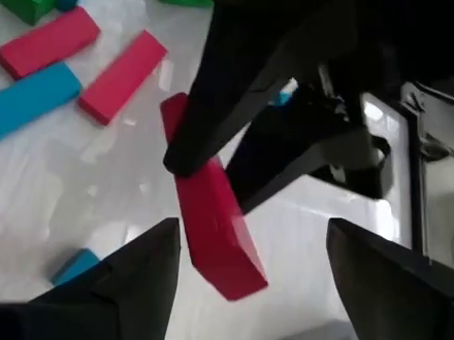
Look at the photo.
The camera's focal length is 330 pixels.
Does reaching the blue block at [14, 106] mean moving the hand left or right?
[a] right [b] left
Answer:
[b] left
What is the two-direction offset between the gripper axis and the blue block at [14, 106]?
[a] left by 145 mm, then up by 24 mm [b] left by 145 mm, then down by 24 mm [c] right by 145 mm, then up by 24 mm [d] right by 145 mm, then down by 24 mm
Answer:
[a] left by 145 mm, then up by 24 mm
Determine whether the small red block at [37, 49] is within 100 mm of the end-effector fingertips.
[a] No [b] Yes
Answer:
[a] No
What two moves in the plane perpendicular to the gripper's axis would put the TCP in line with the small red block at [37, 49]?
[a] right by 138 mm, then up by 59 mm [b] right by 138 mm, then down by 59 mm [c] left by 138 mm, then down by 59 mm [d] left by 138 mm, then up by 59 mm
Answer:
[d] left by 138 mm, then up by 59 mm
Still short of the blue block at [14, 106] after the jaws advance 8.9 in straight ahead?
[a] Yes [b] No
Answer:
[b] No
